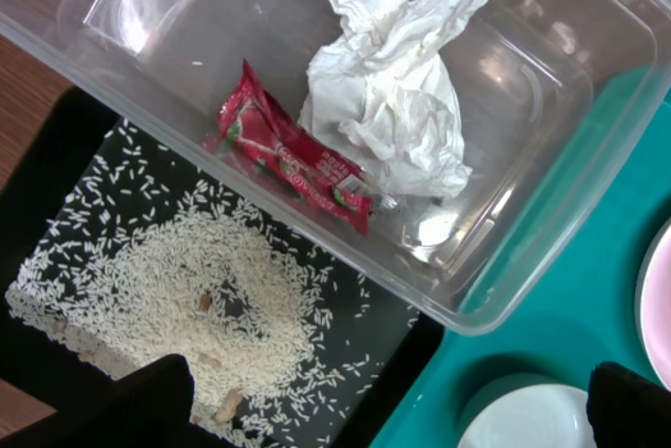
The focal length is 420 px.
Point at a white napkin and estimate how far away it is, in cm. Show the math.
Pixel: (381, 108)
Edge pixels: (310, 85), (456, 98)
Size in pixels = √((456 - 310)² + (98 - 85)²) = 147 px
True size ≈ 9.2 cm
Depth = focal length × true size / size in pixels = 420 × 9.2 / 147 = 26.3 cm
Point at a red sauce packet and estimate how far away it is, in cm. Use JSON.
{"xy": [256, 126], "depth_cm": 25.6}
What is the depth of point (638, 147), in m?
0.30
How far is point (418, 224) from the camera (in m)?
0.29
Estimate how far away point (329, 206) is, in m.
0.22
